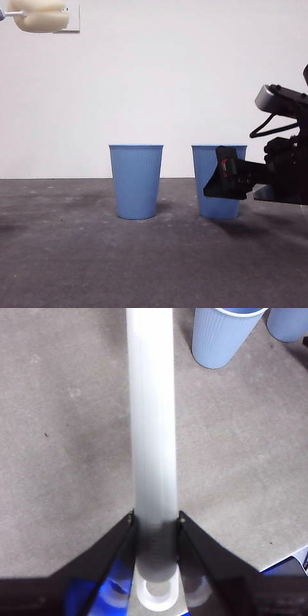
Q: Distance of the surface at column 201, row 394 from the lens?
A: 15.4 inches
Q: What is the distance between the camera and the table located at column 30, row 436?
A: 14.0 inches
Q: what depth is the surface at column 96, row 465 at
A: 13.8 inches
Q: the depth at the surface at column 94, row 362?
A: 15.5 inches
Q: The surface at column 119, row 573 and the surface at column 248, row 523: which of them is farther from the lens?
A: the surface at column 248, row 523
Q: Please tell me the depth of the surface at column 65, row 351 as seen from the camera.
A: 15.6 inches
